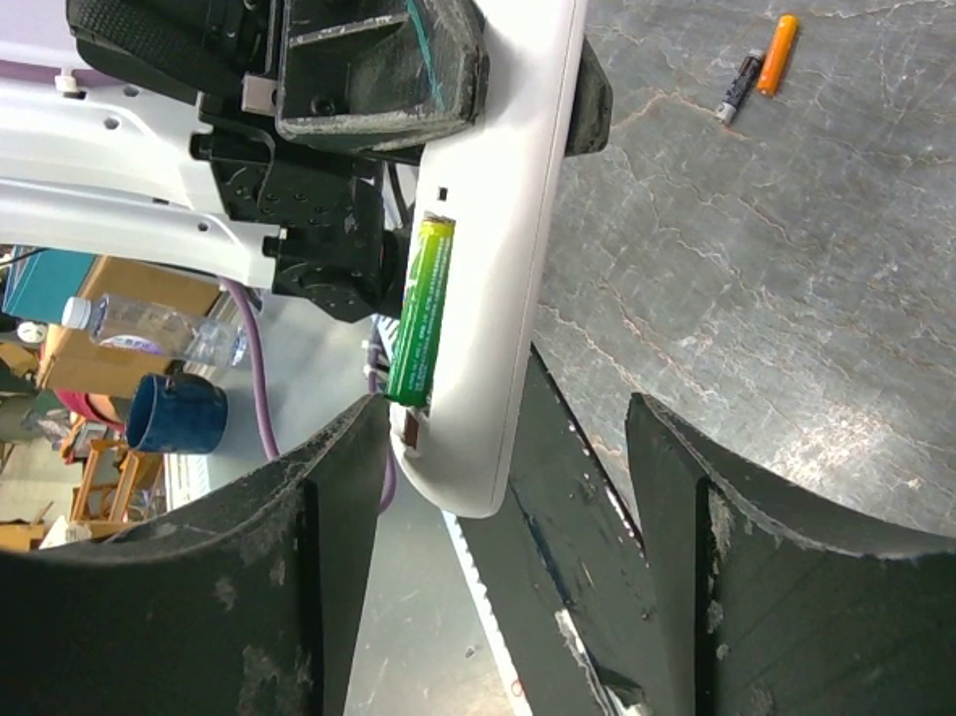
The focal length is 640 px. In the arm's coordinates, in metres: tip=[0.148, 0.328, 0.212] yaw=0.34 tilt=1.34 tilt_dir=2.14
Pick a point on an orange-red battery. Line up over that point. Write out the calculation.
Orange-red battery: at (778, 54)
Spot straight below the gripper: (505, 406)
Gap right in the picture: about 0.028 m
Gap up in the picture: about 0.225 m
Picture right, in the arm's axes = (cos(yaw), sin(yaw)) = (cos(0.34), sin(0.34)) = (0.943, 0.333)
Picture up, in the arm's axes = (-sin(yaw), cos(yaw)) = (-0.333, 0.943)
Move = gap right * picture right + gap up * picture up = 0.028 * (0.943, 0.333) + 0.225 * (-0.333, 0.943) = (-0.049, 0.221) m
New position = tip + move = (0.148, 0.328) + (-0.049, 0.221) = (0.099, 0.549) m
Distance to move = sqrt((-0.049)^2 + 0.221^2) = 0.226 m
Lined up before moving (within 0.02 m)? 0.226 >= 0.02, so no
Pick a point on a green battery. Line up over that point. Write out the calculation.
Green battery: at (418, 309)
Spot straight below the gripper: (505, 406)
Gap right in the picture: about -0.005 m
Gap up in the picture: about 0.019 m
Picture right, in the arm's axes = (cos(yaw), sin(yaw)) = (cos(0.34), sin(0.34)) = (0.943, 0.333)
Picture up, in the arm's axes = (-sin(yaw), cos(yaw)) = (-0.333, 0.943)
Move = gap right * picture right + gap up * picture up = -0.005 * (0.943, 0.333) + 0.019 * (-0.333, 0.943) = (-0.011, 0.016) m
New position = tip + move = (0.148, 0.328) + (-0.011, 0.016) = (0.137, 0.344) m
Distance to move = sqrt((-0.011)^2 + 0.016^2) = 0.019 m
Lined up before moving (within 0.02 m)? 0.019 < 0.02, so yes
